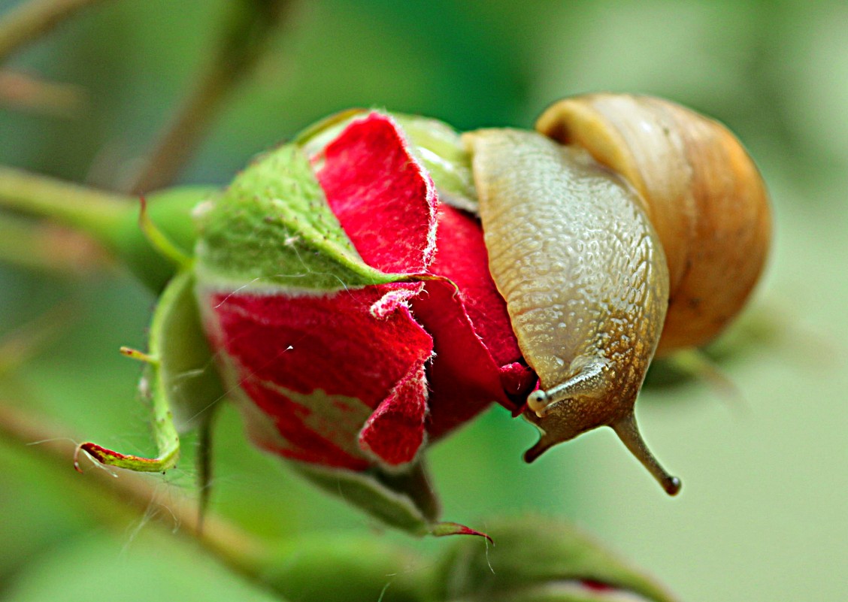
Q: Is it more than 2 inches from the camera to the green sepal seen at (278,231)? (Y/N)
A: Y
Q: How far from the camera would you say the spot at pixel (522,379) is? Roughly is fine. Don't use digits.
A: three inches
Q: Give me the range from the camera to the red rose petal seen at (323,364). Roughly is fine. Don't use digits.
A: three inches
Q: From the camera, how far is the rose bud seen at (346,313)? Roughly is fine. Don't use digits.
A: three inches
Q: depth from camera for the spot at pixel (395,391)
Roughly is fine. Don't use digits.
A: three inches
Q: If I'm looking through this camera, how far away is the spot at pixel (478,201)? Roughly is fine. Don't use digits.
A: three inches
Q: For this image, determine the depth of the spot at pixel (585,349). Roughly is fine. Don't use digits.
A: three inches
